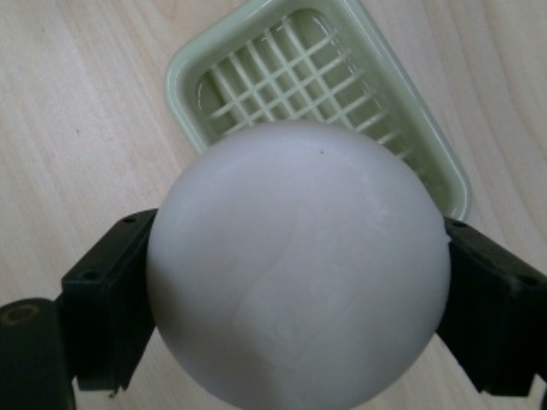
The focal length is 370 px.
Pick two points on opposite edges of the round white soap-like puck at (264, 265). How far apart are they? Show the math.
True span ≈ 6.2 cm
Edges: (147, 265), (448, 265)
Span in pixels = 448 - 147 = 301 px
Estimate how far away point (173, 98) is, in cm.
14.5
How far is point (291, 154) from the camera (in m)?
0.07
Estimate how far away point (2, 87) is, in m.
0.18
